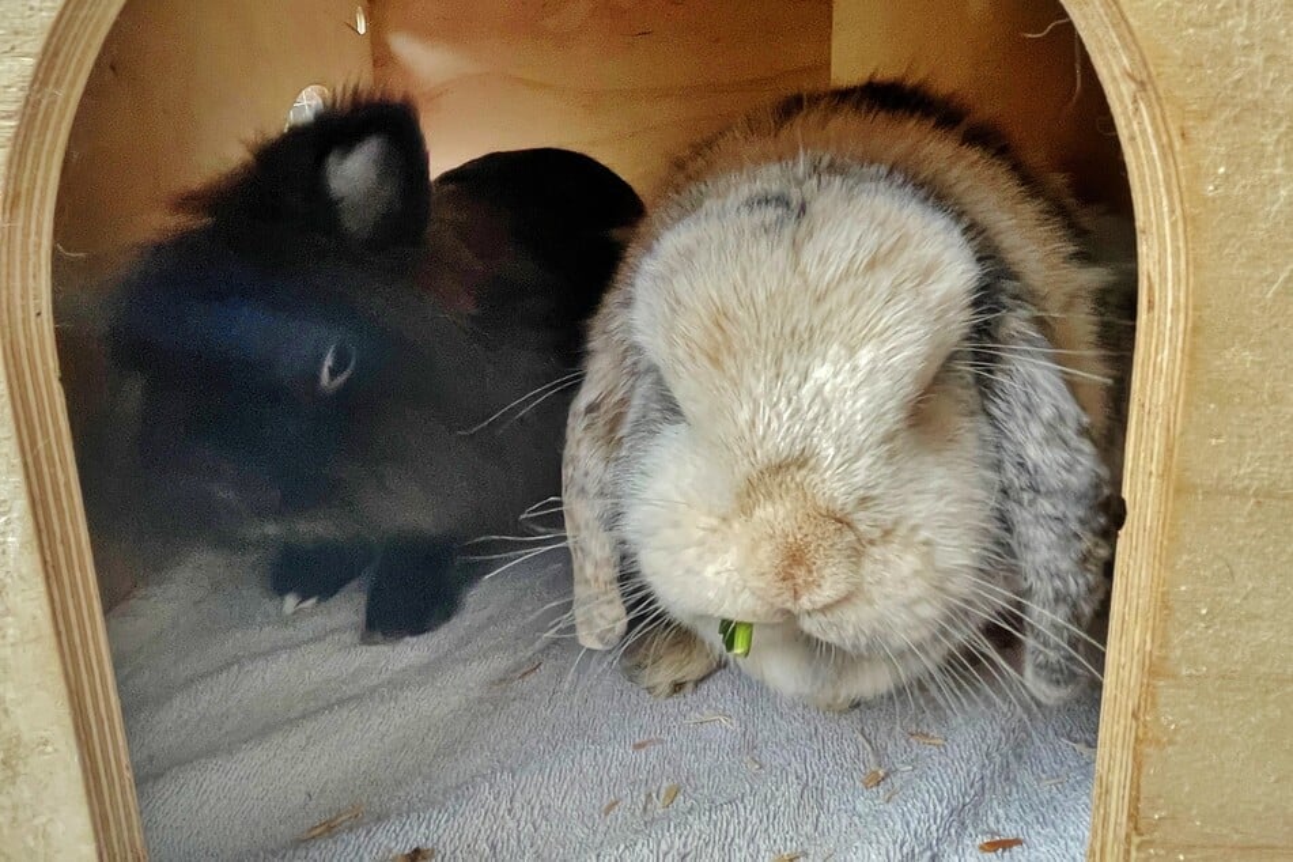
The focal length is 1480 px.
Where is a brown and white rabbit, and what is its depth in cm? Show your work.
Position in the image: (846, 408)
Endpoints: (770, 685), (938, 98)
Span in the image = √((938 − 770)² + (685 − 98)²) = 611 px
Actual span ≈ 18.0 cm
Depth = focal length × actual span ÷ span in the image = 1480 × 18.0 ÷ 611 = 43.6 cm
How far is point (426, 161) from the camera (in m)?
0.513
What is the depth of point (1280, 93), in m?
0.351
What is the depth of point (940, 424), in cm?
43.3
